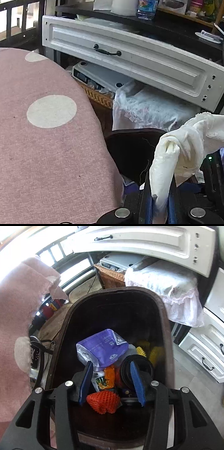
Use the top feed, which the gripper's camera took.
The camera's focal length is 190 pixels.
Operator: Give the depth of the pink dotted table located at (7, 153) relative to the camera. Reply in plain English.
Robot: The estimated depth of the pink dotted table located at (7, 153) from the camera is 18.7 cm.
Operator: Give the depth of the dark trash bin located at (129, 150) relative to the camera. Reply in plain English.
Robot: The estimated depth of the dark trash bin located at (129, 150) from the camera is 48.1 cm.
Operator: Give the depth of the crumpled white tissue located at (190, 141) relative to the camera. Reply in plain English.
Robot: The estimated depth of the crumpled white tissue located at (190, 141) from the camera is 11.3 cm.
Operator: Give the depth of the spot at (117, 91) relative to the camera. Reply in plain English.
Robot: The estimated depth of the spot at (117, 91) from the camera is 78.9 cm.
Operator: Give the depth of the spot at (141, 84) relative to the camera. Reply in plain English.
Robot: The estimated depth of the spot at (141, 84) from the camera is 81.7 cm.
